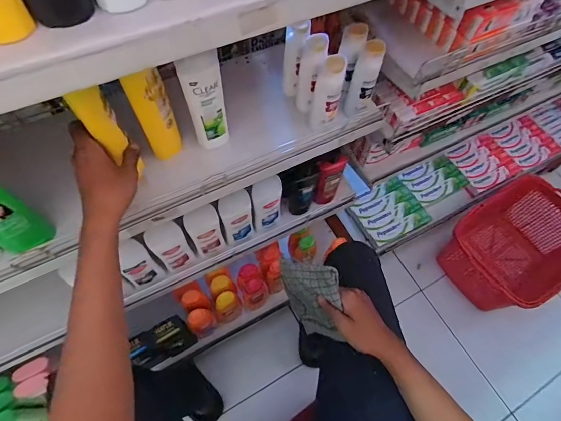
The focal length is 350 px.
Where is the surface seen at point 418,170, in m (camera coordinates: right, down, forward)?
(0.450, -0.128, 1.112)

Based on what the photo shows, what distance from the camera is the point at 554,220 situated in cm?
105.1

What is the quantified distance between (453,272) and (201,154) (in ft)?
3.321

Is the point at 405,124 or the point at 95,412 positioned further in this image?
the point at 405,124

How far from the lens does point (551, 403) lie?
38.49 inches

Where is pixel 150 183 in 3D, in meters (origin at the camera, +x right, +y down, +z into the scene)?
(-0.191, -0.041, 0.521)

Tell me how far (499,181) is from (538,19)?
0.653m

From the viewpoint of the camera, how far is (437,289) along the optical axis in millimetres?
1174

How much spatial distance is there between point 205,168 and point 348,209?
0.599 meters

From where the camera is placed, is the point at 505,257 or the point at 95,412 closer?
the point at 95,412

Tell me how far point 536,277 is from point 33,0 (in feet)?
4.535

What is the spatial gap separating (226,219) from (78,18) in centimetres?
39.2

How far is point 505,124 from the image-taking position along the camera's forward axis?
3.910 ft

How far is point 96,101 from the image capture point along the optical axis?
40.2 centimetres

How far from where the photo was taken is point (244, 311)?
35.91 inches

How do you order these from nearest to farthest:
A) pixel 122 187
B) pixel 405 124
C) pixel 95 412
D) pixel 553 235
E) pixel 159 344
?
pixel 95 412 → pixel 122 187 → pixel 405 124 → pixel 159 344 → pixel 553 235

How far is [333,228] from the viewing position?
1081mm

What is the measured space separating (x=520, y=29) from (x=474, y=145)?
0.637 m

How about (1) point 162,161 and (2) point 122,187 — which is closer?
(2) point 122,187

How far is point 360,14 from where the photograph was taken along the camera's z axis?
0.641 m

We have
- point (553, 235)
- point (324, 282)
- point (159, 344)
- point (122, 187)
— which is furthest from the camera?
point (553, 235)

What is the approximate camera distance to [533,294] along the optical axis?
3.642 feet

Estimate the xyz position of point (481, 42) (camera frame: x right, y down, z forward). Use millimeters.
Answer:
(334, -280, 566)
